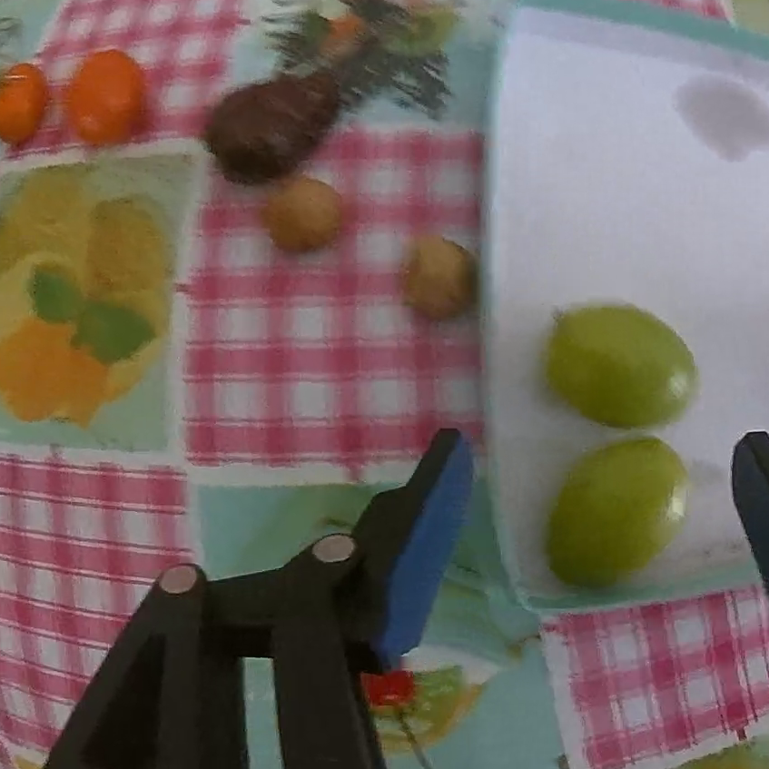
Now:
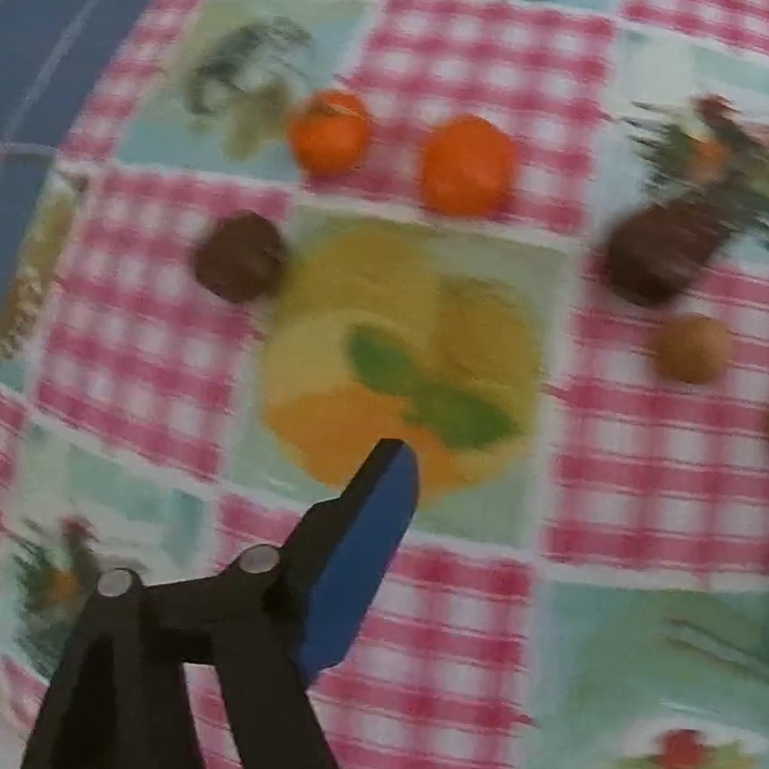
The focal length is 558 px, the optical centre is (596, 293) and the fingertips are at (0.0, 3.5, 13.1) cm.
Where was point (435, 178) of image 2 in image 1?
[80, 114]
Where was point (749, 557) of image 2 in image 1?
[398, 439]
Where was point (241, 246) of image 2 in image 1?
out of view
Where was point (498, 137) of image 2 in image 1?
[129, 62]
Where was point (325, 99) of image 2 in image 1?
[7, 72]
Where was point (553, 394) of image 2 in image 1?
[181, 290]
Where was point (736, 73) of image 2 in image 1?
out of view
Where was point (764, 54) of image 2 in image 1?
out of view
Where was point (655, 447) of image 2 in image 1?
[280, 327]
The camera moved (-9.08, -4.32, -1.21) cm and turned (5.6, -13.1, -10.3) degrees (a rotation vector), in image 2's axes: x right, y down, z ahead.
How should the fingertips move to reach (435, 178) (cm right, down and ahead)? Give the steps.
In image 1: (80, 114)
Lens distortion: too large to triangulate
Depth by eye ≈ 19.4 cm
Right of the camera ≈ -5.9 cm
Down from the camera ≈ -4.2 cm
Offset = (right, down, depth) − fingertips = (-5.9, -4.2, 19.4) − (0.0, 3.5, 13.1) = (-5.9, -7.7, 6.3) cm
Between the fingers? no
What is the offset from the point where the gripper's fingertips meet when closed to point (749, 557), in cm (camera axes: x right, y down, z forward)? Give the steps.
In image 1: (398, 439)
Lens distortion: too large to triangulate
Depth by eye ≈ 18.9 cm
Right of the camera ≈ 5.8 cm
Down from the camera ≈ 10.0 cm
Offset = (right, down, depth) − fingertips = (5.8, 10.0, 18.9) − (0.0, 3.5, 13.1) = (5.8, 6.5, 5.8) cm
Between the fingers? no
